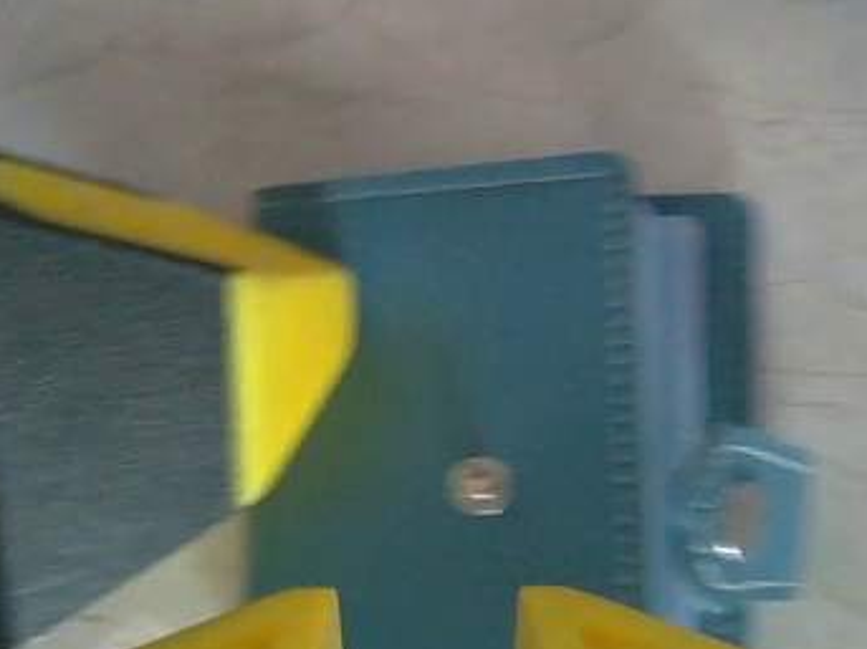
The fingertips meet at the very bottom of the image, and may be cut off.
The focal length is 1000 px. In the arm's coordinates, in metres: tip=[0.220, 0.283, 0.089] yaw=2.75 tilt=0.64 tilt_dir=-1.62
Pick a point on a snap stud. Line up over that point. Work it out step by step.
Snap stud: pixel (478, 481)
Going straight down, the gripper lands at: (524, 547)
Offset right in the image ~ -0.007 m
Offset up in the image ~ 0.010 m
Image right, in the arm's axes = (cos(yaw), sin(yaw)) = (cos(2.75), sin(2.75)) = (-0.924, 0.382)
Image up, in the arm's axes = (-sin(yaw), cos(yaw)) = (-0.382, -0.924)
Move = offset right * image right + offset up * image up = -0.007 * (-0.924, 0.382) + 0.010 * (-0.382, -0.924) = (0.003, -0.012) m
Target = tip + move = (0.220, 0.283) + (0.003, -0.012) = (0.223, 0.271) m
Length of the move = sqrt(0.003**2 + (-0.012)**2) = 0.012 m
Lined up before moving (within 0.02 m)? 0.012 < 0.02, so yes
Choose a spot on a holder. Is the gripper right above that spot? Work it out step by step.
Holder: pixel (473, 390)
Going straight down, the gripper lands at: (524, 547)
Offset right in the image ~ -0.008 m
Offset up in the image ~ 0.024 m
Image right, in the arm's axes = (cos(yaw), sin(yaw)) = (cos(2.75), sin(2.75)) = (-0.924, 0.382)
Image up, in the arm's axes = (-sin(yaw), cos(yaw)) = (-0.382, -0.924)
Move = offset right * image right + offset up * image up = -0.008 * (-0.924, 0.382) + 0.024 * (-0.382, -0.924) = (-0.002, -0.025) m
Target = tip + move = (0.220, 0.283) + (-0.002, -0.025) = (0.218, 0.258) m
Length of the move = sqrt((-0.002)**2 + (-0.025)**2) = 0.025 m
Lined up (within 0.02 m)? 0.025 >= 0.02, so no
